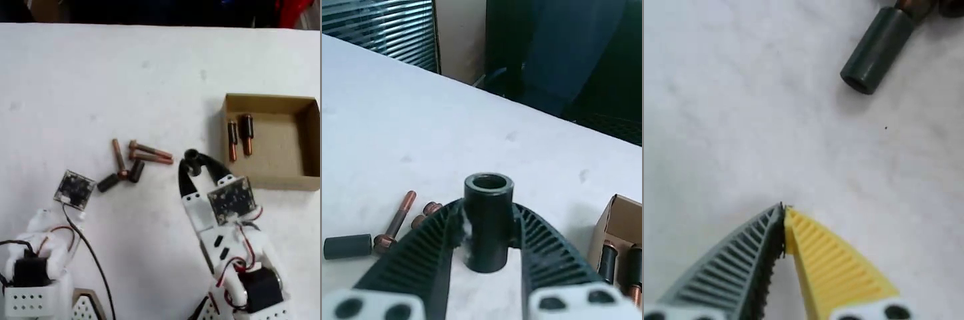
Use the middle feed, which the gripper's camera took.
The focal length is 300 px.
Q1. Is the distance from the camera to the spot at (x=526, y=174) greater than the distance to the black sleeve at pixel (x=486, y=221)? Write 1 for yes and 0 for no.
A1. 1

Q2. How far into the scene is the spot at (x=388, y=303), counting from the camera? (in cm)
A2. 7.5 cm.

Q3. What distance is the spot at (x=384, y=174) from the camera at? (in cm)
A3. 35.5 cm.

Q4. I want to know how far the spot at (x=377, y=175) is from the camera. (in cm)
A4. 35.1 cm.

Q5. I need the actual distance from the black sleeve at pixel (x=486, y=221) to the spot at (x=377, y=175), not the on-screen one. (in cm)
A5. 26.2 cm.

